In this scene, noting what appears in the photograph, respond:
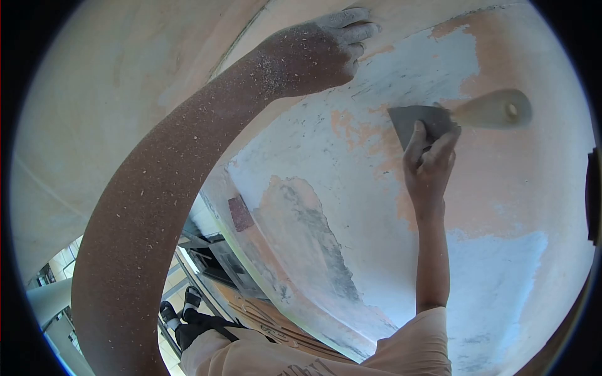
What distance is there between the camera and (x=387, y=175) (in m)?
0.292

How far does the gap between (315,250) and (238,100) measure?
1.370ft

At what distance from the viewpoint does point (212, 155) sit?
10.6 centimetres

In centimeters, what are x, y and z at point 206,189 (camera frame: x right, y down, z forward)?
(-28.0, -1.9, 48.9)

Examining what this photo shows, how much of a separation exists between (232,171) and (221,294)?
264.2 cm

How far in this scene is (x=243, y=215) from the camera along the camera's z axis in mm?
541

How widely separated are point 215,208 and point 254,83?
1.466 ft

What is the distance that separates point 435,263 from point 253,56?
344 millimetres

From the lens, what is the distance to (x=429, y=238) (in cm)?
22.8

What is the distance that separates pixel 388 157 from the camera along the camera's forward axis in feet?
0.910

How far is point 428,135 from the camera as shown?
18.6cm

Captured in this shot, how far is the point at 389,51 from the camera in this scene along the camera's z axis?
197 mm

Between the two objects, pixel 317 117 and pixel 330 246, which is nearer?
pixel 317 117

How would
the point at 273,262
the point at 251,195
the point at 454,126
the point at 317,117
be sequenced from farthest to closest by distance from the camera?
the point at 273,262 > the point at 251,195 > the point at 317,117 > the point at 454,126

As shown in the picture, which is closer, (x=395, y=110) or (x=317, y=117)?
(x=395, y=110)

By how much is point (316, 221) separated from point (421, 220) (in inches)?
9.61

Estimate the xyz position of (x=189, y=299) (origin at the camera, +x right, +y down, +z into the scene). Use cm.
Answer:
(-72.7, 64.6, 91.2)

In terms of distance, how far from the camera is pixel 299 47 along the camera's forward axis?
4.85 inches

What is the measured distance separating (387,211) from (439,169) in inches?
6.24

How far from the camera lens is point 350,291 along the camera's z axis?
1.556 feet

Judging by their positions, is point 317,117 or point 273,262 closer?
point 317,117

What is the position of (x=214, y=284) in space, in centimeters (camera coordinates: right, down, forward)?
(-135.5, 129.8, 238.7)

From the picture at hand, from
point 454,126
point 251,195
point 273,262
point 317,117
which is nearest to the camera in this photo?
point 454,126
